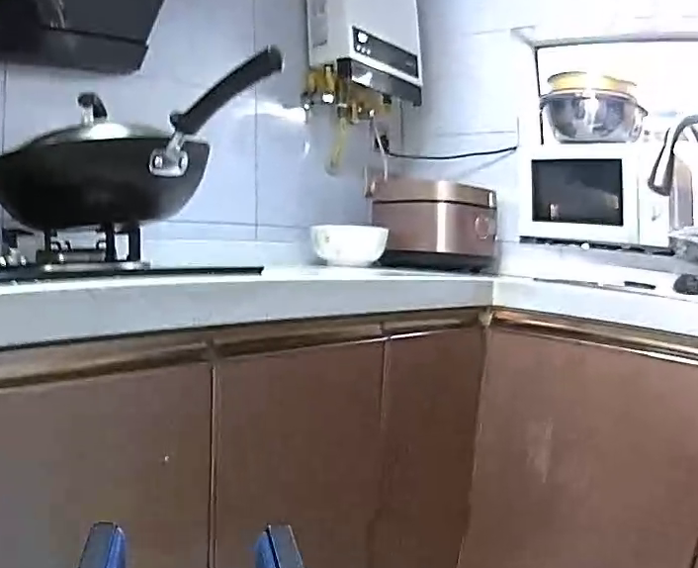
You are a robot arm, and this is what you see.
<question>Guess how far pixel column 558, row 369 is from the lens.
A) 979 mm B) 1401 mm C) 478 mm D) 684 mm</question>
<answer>A</answer>
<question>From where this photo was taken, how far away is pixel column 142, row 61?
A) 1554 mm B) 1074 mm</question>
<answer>B</answer>
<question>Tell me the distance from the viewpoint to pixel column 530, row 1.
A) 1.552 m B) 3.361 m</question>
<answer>A</answer>
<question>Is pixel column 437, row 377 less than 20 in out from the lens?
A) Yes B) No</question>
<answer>B</answer>
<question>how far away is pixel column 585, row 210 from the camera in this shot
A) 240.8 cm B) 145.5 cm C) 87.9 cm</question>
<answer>B</answer>
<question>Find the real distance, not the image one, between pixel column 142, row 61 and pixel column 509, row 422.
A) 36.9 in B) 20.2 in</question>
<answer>A</answer>
